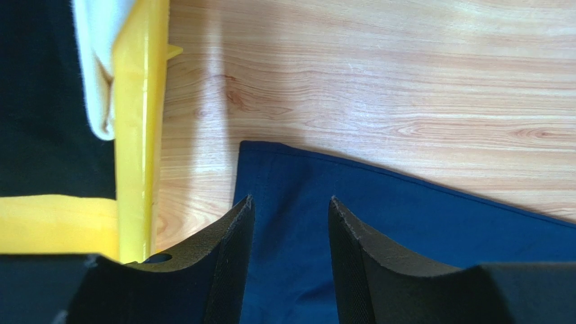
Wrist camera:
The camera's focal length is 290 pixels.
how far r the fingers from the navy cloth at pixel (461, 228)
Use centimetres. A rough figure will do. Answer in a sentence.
The navy cloth at pixel (461, 228) is located 14 centimetres from the end effector's fingertips.
